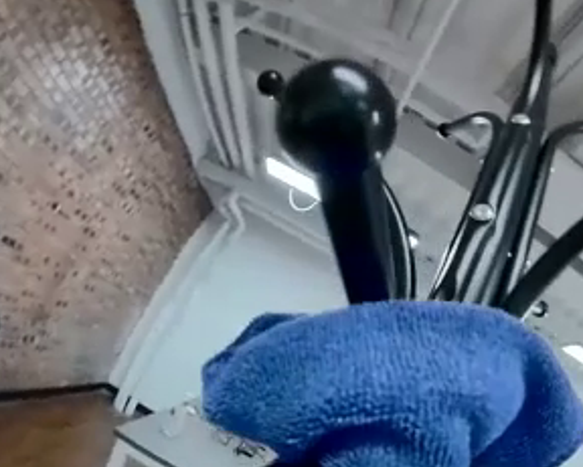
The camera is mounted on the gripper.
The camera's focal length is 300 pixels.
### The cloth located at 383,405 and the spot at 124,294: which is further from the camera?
the spot at 124,294

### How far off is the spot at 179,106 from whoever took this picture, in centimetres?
240.0 centimetres

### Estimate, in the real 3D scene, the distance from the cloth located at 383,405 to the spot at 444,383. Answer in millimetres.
16 millimetres

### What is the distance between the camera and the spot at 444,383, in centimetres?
5.7 centimetres

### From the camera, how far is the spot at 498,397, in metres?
0.056 metres

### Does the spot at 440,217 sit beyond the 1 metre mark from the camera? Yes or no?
yes

